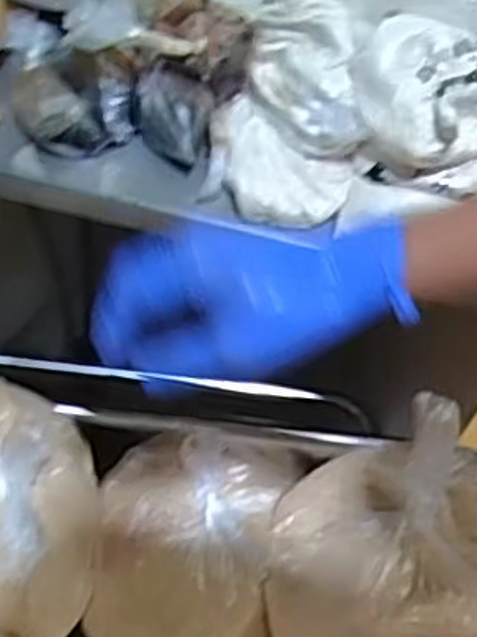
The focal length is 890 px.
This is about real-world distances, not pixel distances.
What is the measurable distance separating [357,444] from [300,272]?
1.271ft

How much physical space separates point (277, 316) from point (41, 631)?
41.6 cm

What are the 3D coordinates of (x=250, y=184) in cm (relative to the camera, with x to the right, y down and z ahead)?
(0.8, -9.1, 62.0)

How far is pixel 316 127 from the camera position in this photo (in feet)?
2.037

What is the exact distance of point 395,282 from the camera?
1.504 ft

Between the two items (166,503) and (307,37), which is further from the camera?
(166,503)

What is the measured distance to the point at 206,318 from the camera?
47.0cm

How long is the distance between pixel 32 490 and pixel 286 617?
23.6 centimetres

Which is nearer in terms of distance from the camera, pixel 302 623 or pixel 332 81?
pixel 332 81

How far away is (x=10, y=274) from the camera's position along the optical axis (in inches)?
53.25

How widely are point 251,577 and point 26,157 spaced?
41.0 centimetres

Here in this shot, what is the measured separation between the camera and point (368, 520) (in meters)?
0.774

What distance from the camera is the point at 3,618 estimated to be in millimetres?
705

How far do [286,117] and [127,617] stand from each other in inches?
17.37

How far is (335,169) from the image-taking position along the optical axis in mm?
641

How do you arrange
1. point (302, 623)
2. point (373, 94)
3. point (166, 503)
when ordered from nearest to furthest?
point (373, 94) → point (302, 623) → point (166, 503)

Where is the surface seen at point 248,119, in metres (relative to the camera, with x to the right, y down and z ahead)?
(0.007, -0.142, 0.654)

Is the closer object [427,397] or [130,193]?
[130,193]

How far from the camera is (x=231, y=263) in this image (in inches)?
18.45

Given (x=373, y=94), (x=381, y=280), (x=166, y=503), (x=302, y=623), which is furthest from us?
(x=166, y=503)

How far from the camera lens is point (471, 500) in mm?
773

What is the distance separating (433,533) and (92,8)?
0.484 metres

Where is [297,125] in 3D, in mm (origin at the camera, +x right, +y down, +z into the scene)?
(40, -132, 628)
